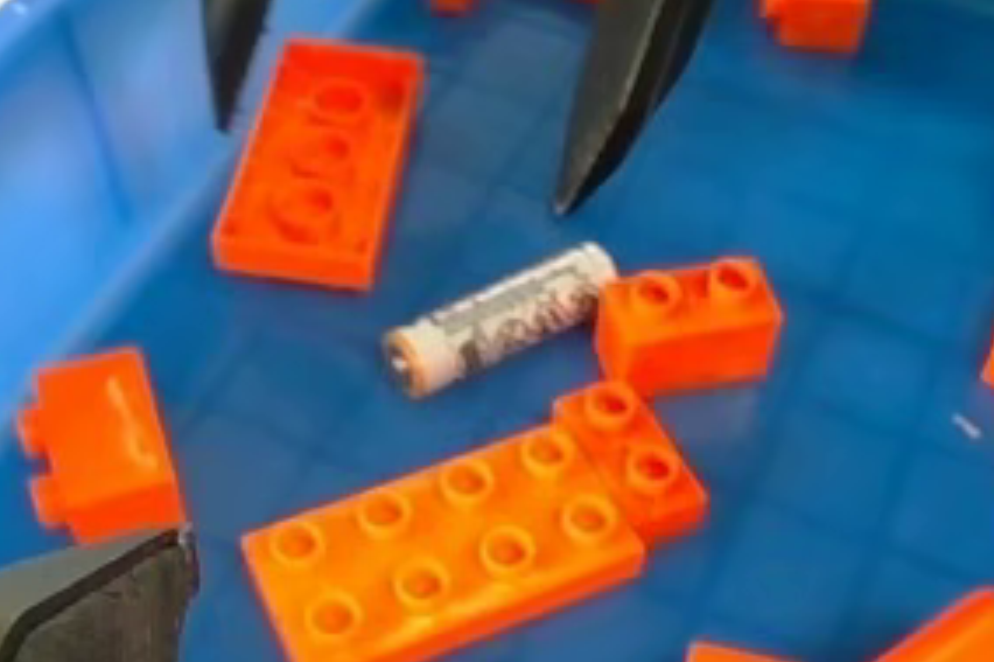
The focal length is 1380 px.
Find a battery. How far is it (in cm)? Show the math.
Position in the image: (547, 299)
Edges: (394, 370), (613, 268)
Span in pixels = sqrt((613 - 394)**2 + (370 - 268)**2) = 242 px
True span ~ 4.6 cm
Distance = focal length * true span / span in pixels = 1380 * 4.6 / 242 = 26.2 cm
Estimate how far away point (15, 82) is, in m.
0.222
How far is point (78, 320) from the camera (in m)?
0.254
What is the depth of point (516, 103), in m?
0.300
